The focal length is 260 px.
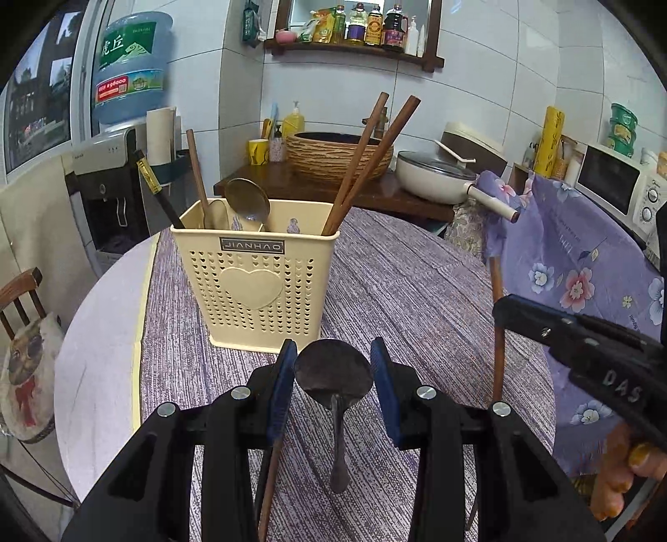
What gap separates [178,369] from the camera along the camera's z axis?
0.773 ft

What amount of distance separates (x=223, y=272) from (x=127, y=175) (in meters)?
0.624

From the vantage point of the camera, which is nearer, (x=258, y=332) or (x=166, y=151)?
(x=258, y=332)

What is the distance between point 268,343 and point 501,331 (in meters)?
0.226

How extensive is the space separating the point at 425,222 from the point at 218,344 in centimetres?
72.9

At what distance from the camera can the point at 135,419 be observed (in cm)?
17.4

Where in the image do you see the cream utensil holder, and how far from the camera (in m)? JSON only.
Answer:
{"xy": [254, 275], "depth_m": 0.206}

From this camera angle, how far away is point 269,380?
0.088 m

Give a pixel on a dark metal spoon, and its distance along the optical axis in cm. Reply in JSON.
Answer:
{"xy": [334, 371], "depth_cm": 12.4}

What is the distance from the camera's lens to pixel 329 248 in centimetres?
19.2

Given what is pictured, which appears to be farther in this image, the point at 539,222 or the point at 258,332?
the point at 539,222

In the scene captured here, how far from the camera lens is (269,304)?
0.757 ft

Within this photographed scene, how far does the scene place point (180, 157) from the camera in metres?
0.596

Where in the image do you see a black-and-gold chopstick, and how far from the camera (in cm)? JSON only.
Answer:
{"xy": [156, 190], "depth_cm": 15.6}

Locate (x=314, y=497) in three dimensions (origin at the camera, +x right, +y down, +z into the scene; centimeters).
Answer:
(-1.6, 18.4, 15.8)

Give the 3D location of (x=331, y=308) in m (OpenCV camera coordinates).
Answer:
(-0.004, 0.038, 0.344)

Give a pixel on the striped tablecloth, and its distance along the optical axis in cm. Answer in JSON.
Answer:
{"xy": [417, 292], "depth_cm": 39.2}

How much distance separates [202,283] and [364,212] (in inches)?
19.03

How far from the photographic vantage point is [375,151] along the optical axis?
0.496ft

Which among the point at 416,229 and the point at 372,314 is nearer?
the point at 372,314

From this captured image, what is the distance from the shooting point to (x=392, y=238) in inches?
20.67
